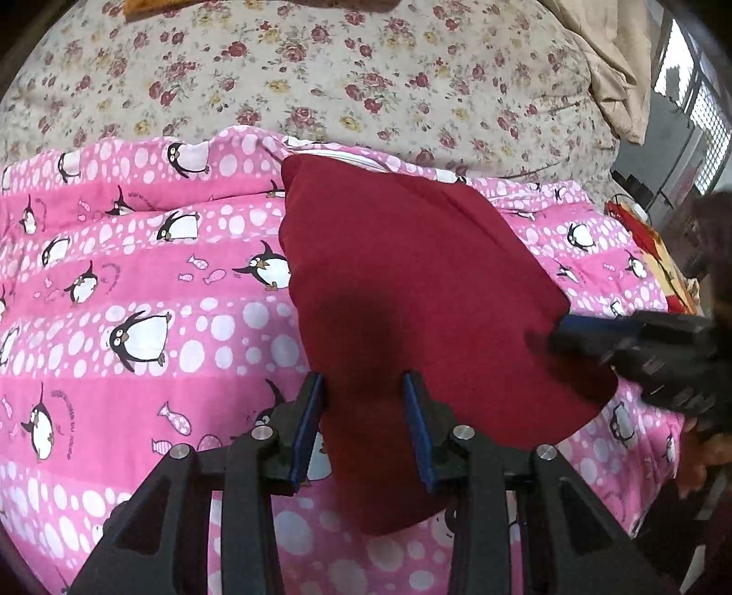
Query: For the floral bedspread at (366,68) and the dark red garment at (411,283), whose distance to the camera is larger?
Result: floral bedspread
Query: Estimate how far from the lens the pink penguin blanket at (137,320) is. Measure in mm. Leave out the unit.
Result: 152
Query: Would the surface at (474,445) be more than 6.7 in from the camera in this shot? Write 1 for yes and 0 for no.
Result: 0
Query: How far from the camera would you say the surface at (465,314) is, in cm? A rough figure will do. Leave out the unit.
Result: 15
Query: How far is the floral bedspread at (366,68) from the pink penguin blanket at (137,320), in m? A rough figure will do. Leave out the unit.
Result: 0.37
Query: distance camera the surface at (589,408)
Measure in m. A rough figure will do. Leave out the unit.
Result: 0.12
